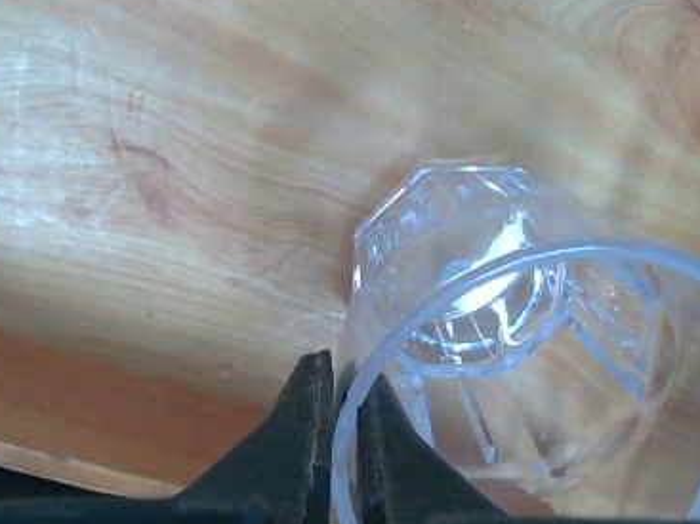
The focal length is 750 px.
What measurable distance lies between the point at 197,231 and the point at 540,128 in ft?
0.318

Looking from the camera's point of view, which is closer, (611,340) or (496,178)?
(496,178)

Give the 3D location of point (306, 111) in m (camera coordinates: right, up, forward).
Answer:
(-0.011, 0.038, 0.191)

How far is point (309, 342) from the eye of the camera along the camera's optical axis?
215mm

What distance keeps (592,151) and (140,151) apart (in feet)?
0.402

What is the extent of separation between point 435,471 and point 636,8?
15.6cm

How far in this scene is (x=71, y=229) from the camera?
0.627 ft

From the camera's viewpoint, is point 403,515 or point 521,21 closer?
point 403,515

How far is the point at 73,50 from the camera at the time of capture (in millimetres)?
176

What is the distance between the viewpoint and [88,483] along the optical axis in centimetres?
16.3

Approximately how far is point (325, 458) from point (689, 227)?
17.1 cm

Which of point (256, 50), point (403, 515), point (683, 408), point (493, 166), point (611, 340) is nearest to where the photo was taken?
point (403, 515)

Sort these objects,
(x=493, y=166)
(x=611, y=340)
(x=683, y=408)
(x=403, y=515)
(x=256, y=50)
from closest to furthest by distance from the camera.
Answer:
(x=403, y=515) < (x=256, y=50) < (x=493, y=166) < (x=611, y=340) < (x=683, y=408)

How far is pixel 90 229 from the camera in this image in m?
0.192

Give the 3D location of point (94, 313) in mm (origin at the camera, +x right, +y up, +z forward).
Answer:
(-69, -14, 200)

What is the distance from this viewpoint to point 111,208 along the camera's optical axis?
0.191m

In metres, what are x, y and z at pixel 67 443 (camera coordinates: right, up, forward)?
(-0.064, -0.041, 0.166)

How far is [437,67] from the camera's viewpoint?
193 millimetres

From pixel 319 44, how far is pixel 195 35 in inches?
1.18

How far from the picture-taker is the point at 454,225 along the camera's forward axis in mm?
200

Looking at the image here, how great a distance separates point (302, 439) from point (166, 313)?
11.3 cm

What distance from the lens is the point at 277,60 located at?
0.608ft

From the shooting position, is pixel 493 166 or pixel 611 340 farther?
pixel 611 340
